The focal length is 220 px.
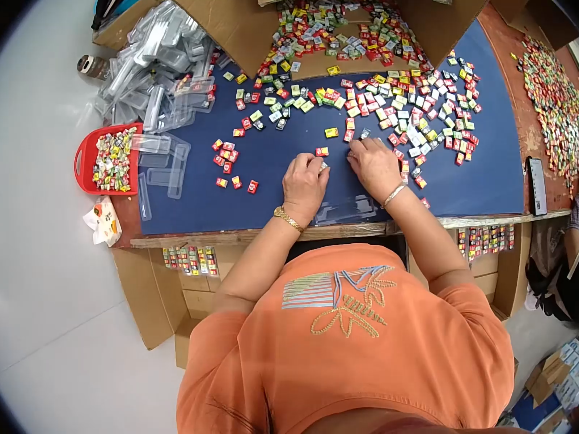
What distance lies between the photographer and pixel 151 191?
535 mm

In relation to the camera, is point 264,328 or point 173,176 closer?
point 264,328

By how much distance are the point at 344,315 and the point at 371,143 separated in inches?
11.71

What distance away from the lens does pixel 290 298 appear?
0.250m

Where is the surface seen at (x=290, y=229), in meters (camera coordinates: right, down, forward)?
(0.001, 0.022, 0.398)

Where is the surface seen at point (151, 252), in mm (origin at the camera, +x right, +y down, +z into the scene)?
(-532, 132, 733)

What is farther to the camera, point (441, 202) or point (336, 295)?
point (441, 202)

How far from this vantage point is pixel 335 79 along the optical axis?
1.382 ft

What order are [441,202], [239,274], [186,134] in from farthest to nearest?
1. [186,134]
2. [441,202]
3. [239,274]

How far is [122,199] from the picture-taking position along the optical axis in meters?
0.566

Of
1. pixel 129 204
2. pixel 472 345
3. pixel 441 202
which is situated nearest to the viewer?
pixel 472 345

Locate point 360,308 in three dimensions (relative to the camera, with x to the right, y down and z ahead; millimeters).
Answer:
(78, 101, 223)

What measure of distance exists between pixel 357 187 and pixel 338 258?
0.181m

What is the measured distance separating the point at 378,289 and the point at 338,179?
278 mm

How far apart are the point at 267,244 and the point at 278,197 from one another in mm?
134

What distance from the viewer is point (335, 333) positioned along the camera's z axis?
0.205 metres

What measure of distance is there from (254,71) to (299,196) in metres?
0.328

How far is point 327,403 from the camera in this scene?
5.27 inches

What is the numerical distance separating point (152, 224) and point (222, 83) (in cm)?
42.7

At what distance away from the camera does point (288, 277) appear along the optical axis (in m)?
0.334

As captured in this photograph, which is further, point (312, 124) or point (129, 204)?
point (129, 204)

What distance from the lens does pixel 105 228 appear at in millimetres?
540

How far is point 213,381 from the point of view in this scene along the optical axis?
168mm
